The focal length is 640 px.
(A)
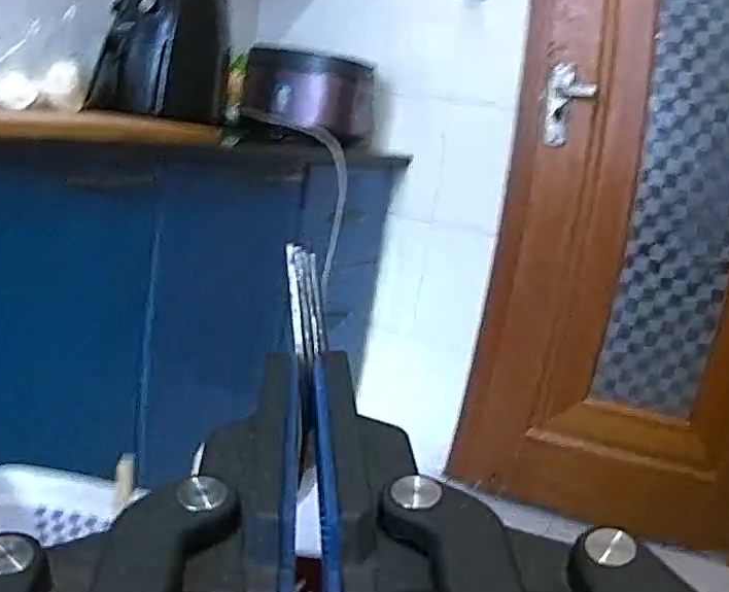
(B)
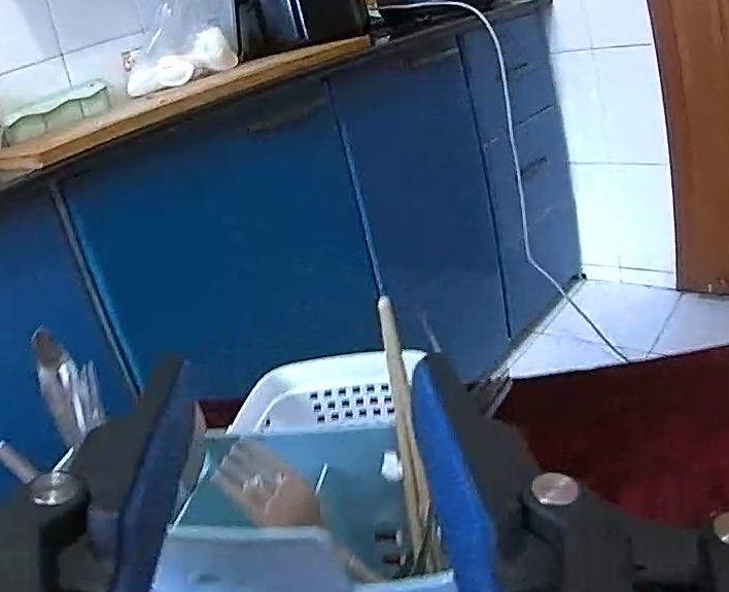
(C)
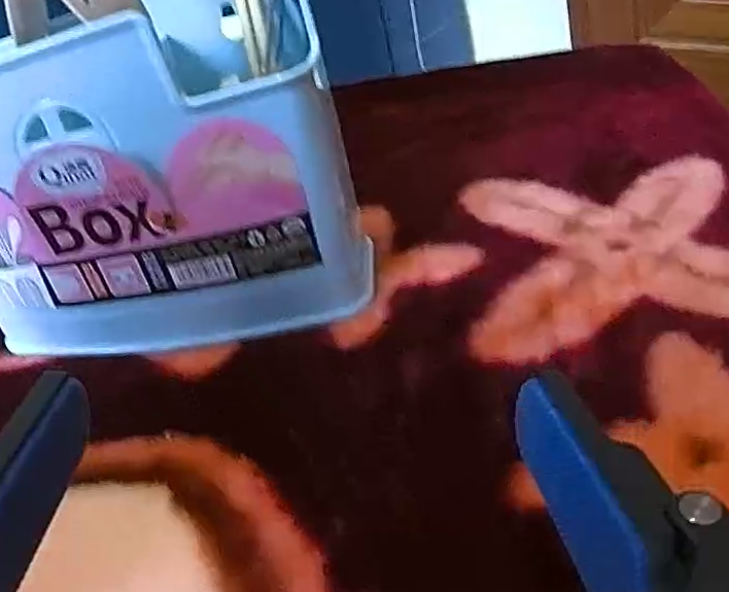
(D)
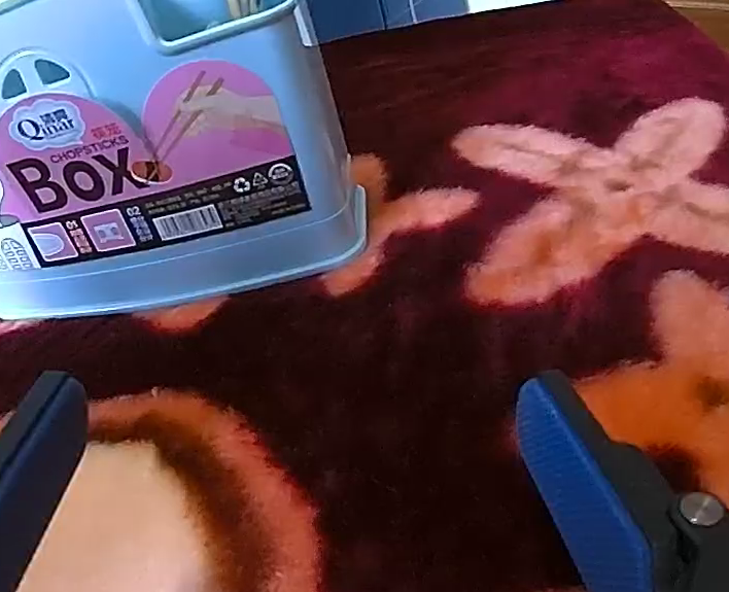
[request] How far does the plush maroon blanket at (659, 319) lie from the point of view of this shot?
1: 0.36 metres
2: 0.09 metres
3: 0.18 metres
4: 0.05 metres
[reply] 3: 0.18 metres
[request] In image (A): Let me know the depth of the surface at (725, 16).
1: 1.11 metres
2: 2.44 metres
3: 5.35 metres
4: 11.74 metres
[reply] 1: 1.11 metres
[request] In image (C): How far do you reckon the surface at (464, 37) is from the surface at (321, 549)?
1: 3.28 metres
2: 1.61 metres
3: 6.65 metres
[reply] 2: 1.61 metres
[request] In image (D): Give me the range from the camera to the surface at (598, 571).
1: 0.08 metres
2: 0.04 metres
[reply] 1: 0.08 metres
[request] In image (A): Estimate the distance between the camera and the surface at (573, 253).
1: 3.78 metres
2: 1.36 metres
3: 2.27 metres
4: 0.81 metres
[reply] 2: 1.36 metres
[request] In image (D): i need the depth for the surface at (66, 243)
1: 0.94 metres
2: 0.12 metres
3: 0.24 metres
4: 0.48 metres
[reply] 3: 0.24 metres
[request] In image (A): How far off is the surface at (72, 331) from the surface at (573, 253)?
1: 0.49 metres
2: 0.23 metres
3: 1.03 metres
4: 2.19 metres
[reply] 3: 1.03 metres
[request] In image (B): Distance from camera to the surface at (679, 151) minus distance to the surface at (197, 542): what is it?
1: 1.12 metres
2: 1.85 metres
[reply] 1: 1.12 metres
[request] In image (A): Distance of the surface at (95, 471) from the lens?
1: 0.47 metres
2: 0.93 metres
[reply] 2: 0.93 metres
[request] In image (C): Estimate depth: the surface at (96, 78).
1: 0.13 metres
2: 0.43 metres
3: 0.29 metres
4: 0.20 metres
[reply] 4: 0.20 metres
